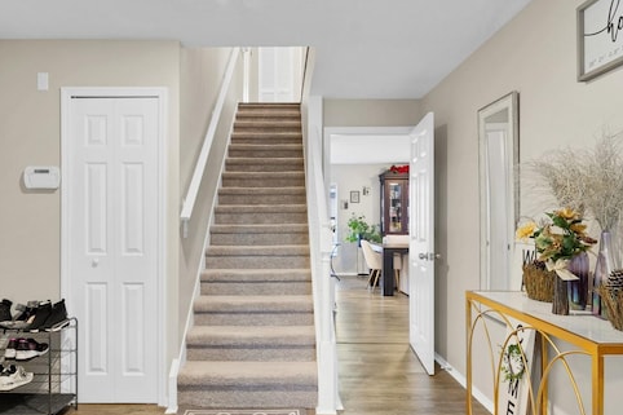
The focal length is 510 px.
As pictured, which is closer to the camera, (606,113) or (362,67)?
(606,113)

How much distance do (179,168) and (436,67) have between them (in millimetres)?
2116

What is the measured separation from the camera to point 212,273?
4119 millimetres

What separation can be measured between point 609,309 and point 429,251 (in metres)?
2.41

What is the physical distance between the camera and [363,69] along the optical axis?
13.1 feet

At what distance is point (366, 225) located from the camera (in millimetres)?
10561

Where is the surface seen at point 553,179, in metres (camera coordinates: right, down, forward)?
(0.99, -0.11, 2.16)

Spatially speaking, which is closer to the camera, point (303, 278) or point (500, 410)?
point (500, 410)

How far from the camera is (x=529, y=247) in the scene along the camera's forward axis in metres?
2.72

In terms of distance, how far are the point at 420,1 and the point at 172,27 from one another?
4.83ft

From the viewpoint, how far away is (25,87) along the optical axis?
128 inches

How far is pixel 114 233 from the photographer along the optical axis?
3.26m

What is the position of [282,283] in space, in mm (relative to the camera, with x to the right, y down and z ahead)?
(-241, 625, 4158)

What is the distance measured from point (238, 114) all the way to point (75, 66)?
11.2 feet

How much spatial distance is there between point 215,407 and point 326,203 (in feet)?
5.18

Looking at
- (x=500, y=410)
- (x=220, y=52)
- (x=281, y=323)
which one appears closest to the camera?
(x=500, y=410)

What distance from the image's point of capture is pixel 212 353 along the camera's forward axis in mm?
3525

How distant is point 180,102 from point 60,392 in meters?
2.05

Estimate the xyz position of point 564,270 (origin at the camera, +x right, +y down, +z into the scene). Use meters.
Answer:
(0.91, 0.23, 1.88)

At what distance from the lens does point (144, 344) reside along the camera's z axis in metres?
3.25

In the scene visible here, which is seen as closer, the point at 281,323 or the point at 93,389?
the point at 93,389

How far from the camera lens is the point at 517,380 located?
2.64 metres

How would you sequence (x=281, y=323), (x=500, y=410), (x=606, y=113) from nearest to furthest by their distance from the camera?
(x=606, y=113) < (x=500, y=410) < (x=281, y=323)
